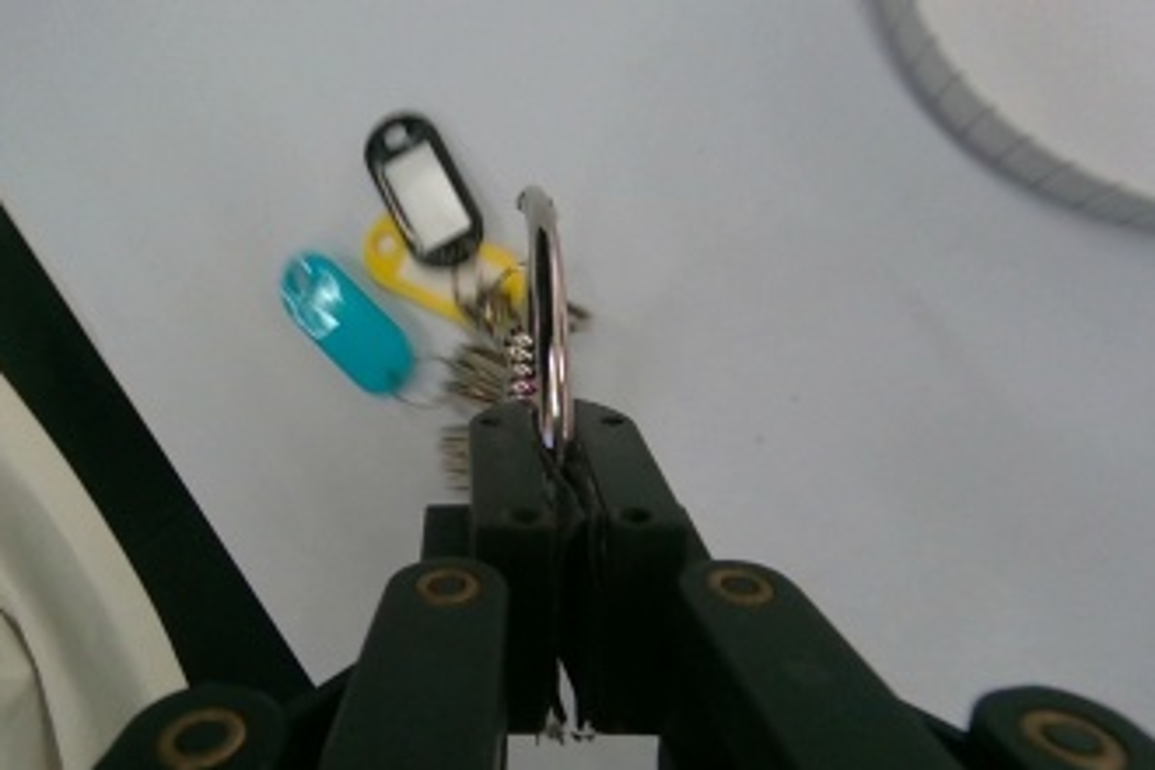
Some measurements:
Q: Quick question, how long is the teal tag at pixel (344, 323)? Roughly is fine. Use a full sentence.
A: The physical length of the teal tag at pixel (344, 323) comes to roughly 5 cm.
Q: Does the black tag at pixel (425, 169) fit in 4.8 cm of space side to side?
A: yep
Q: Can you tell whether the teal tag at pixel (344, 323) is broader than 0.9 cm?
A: yep
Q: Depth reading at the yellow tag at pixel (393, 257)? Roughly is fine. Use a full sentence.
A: The distance between the lens and the yellow tag at pixel (393, 257) is 21 cm.
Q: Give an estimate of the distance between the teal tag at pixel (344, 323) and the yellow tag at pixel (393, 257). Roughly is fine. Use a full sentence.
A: The teal tag at pixel (344, 323) and the yellow tag at pixel (393, 257) are 2 cm apart.
